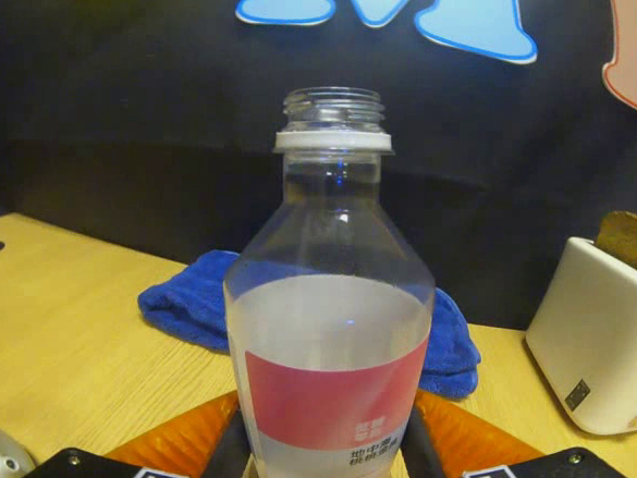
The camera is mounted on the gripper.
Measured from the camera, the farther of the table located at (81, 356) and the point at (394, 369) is the table located at (81, 356).
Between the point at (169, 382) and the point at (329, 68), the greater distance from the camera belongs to the point at (329, 68).
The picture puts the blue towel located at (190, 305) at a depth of 287 millimetres.
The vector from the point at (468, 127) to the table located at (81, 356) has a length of 450 millimetres.
